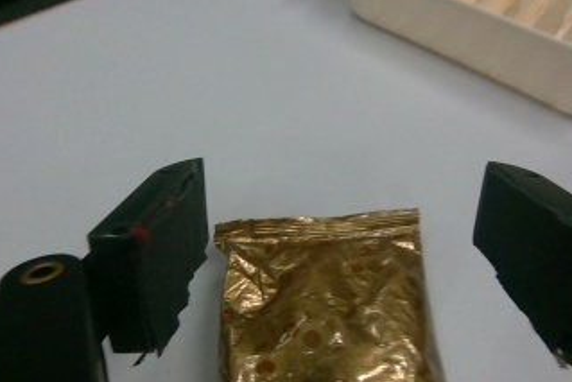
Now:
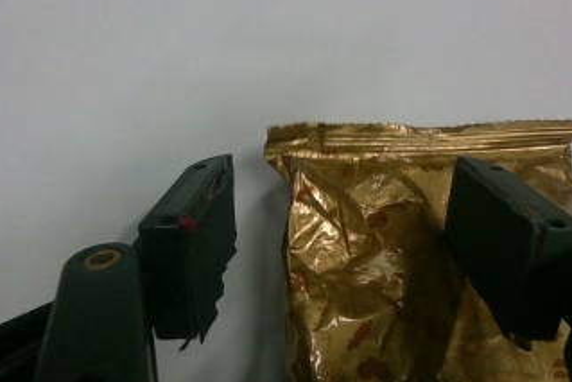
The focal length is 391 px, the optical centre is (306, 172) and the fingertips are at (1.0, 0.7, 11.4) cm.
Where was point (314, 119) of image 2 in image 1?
[246, 217]
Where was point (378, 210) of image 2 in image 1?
[287, 273]
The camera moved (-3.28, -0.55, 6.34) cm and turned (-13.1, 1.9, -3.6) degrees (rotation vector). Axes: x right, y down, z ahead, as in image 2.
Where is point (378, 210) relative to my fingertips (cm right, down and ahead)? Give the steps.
Match in image 1: (287, 273)
Lens distortion: small
With the camera's turn undone = (287, 273) rotated by (13.1, -1.9, 3.6) degrees = (271, 180)
Parallax in x = 271 - 378 = -107 px
Pixels from centre = 271 - 306 = -35 px
Depth = (focal length * move right - pixels from centre * move ahead) / parallax = (391 * (-3.28) - (-35) * 6.34) / (-107) = (-1282.48 - (-221.9)) / (-107) = -1060.58 / (-107) = 9.9 cm
Right of the camera = (x - centre x) * depth / focal length = (378 - 306) * 9.9 / 391 = 1.8 cm
Down from the camera = (y - centre y) * depth / focal length = (210 - 172) * 9.9 / 391 = 1.0 cm
Offset = (right, down, depth) - fingertips = (1.8, 1.0, 9.9) - (1.0, 0.7, 11.4) = (0.8, 0.3, -1.5) cm
Would closing now pinch that exact spot? yes
